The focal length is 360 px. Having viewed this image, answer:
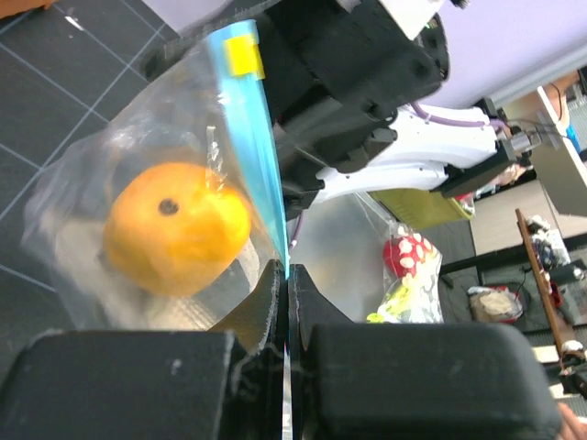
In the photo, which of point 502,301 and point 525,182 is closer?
point 502,301

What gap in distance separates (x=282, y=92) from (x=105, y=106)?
0.331 metres

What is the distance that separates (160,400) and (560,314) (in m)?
3.327

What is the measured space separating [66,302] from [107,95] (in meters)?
0.262

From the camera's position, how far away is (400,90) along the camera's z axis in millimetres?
201

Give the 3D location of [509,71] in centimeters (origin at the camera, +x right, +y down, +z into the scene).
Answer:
(37.3, -26.0, 61.8)

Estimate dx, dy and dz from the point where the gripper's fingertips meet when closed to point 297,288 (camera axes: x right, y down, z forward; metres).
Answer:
(0.004, 0.001, -0.044)

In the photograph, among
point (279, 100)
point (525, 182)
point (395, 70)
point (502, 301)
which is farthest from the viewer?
point (525, 182)

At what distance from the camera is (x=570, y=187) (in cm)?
92.5

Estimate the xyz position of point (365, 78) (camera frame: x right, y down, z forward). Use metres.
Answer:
(0.039, -0.079, 0.198)

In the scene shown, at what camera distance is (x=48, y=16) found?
42.8 cm

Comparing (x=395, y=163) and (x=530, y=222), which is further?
(x=530, y=222)

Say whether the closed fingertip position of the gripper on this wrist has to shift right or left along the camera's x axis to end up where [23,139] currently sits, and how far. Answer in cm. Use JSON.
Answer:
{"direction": "left", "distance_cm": 27.2}

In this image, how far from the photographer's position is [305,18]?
0.197m

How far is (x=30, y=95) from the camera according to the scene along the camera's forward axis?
382 millimetres

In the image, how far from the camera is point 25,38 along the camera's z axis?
39.9cm

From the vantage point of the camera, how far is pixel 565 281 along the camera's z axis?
8.659 feet

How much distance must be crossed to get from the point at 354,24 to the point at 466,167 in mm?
355

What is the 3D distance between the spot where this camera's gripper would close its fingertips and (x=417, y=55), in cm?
13.5

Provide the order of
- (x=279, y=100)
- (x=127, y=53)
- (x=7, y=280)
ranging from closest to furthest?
(x=279, y=100) → (x=7, y=280) → (x=127, y=53)

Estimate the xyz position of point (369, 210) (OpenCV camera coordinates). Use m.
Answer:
(0.183, -0.028, 0.883)

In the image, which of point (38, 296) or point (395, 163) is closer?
point (38, 296)

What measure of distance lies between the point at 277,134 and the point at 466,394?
0.216 meters

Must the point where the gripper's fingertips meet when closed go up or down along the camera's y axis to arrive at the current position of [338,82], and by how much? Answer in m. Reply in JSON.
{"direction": "up", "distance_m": 0.096}

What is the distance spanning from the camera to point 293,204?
0.449m

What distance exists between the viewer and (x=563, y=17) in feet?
1.778

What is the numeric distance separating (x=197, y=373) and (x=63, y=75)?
1.647 ft
